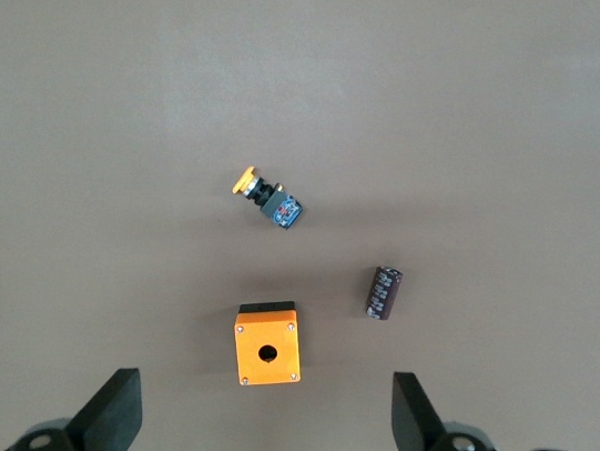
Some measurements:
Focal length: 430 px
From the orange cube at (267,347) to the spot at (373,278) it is 158 millimetres.
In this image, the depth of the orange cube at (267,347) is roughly 519 millimetres.
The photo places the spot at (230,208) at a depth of 525 millimetres.
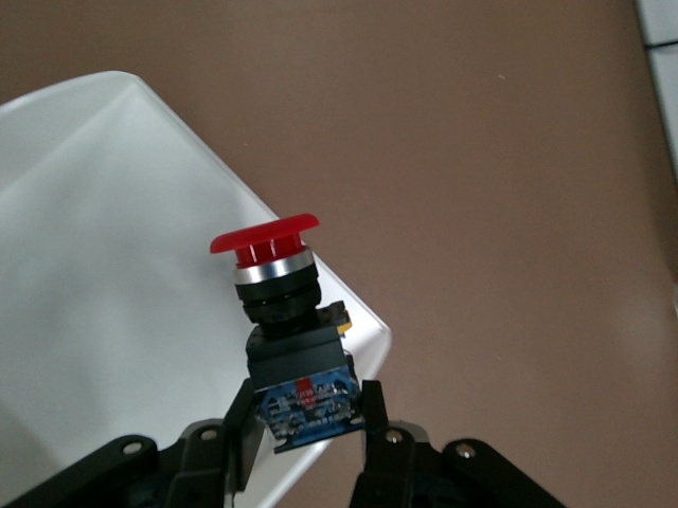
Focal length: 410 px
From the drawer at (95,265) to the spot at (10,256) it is 52 millimetres.
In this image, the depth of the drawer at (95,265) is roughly 273 millimetres.
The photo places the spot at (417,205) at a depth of 455 millimetres.
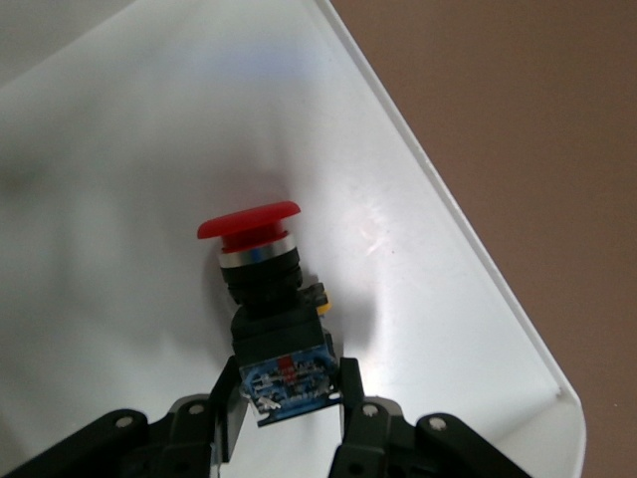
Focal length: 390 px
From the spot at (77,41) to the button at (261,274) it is 118 millimetres.
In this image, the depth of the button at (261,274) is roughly 138 millimetres.
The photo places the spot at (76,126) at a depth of 154 millimetres.
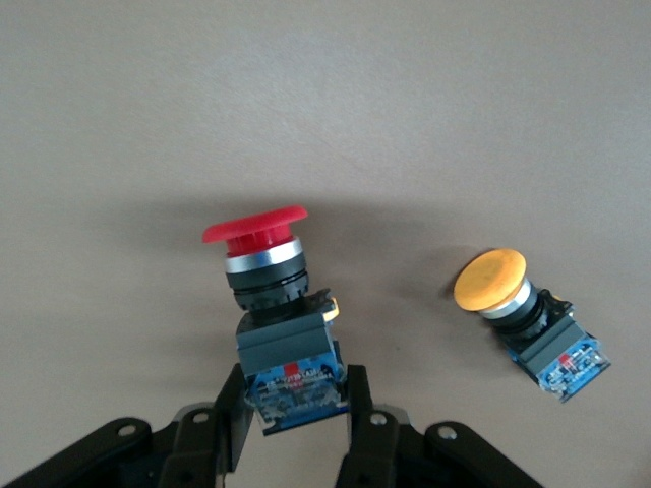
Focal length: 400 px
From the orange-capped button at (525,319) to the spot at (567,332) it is 23 millimetres.
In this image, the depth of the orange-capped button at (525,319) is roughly 191 millimetres.
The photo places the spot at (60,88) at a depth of 187 millimetres.
